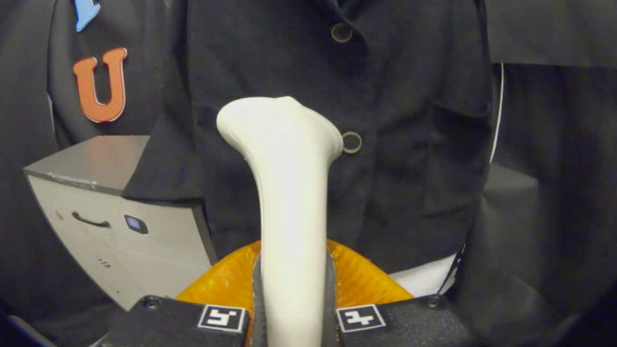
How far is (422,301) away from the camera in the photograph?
73 millimetres

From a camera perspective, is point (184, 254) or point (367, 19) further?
point (184, 254)

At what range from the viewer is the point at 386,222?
0.899 feet

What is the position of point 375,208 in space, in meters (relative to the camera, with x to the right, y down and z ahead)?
(0.075, 0.047, 0.274)

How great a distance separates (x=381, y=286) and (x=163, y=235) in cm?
33.9

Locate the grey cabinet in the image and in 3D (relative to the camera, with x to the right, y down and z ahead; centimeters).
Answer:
(120, 215), at (-29.9, 9.0, 31.4)

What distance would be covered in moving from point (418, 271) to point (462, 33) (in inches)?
14.43

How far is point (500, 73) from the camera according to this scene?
0.62 metres

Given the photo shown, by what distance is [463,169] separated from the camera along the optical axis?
9.98 inches

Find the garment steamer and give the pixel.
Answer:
(287, 199)

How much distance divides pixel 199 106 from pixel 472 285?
1219 millimetres

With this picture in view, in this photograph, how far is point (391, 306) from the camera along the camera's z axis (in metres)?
0.07

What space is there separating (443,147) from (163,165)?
0.34 meters

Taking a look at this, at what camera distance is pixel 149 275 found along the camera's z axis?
0.39 meters

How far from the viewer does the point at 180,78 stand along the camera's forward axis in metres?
0.27

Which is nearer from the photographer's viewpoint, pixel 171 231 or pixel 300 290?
pixel 300 290

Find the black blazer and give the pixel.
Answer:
[338,91]

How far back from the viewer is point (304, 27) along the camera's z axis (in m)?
0.21

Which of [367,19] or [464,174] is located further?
[464,174]

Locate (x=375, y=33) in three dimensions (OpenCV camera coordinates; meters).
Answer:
(0.073, -0.165, 0.216)
